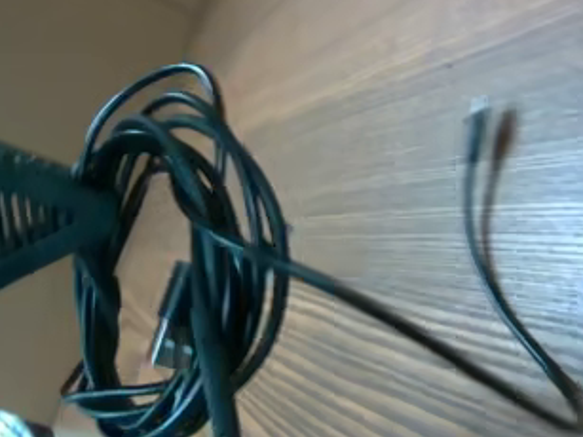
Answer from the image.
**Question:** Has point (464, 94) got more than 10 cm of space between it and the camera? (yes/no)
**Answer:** yes

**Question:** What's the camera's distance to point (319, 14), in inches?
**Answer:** about 19.7 in

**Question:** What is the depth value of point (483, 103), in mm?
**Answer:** about 290 mm

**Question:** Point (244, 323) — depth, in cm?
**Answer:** about 16.0 cm

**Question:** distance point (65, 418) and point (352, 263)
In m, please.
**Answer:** about 0.642 m

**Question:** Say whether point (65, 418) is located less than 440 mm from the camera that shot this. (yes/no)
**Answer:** no

